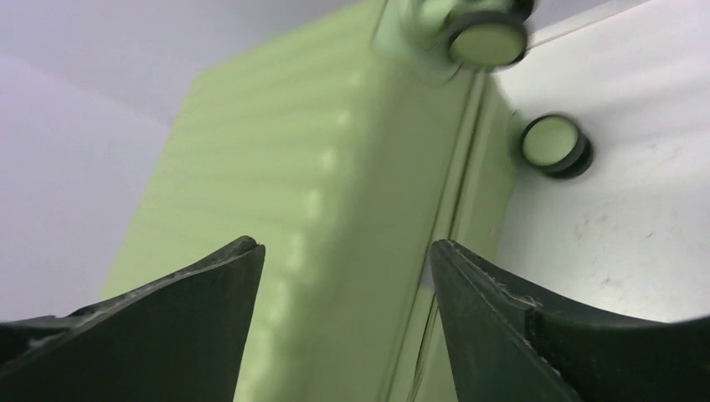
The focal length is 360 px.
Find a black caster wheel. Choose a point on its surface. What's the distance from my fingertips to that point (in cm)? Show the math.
Where the fingertips would meet: at (344, 245), depth ≈ 14.9 cm
Black caster wheel: at (555, 146), depth ≈ 33.1 cm
Forward = object depth - fingertip depth = 33.1 - 14.9 = 18.2 cm
Right of the fingertips ≈ 19.0 cm
Down from the fingertips ≈ -6.8 cm
Total distance = sqrt(forward^2 + right^2 + down^2) = sqrt(18.2^2 + 19.0^2 + (-6.8)^2) = 27.2 cm
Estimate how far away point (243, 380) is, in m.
0.203
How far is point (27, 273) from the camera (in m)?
0.651
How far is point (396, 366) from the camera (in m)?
0.251
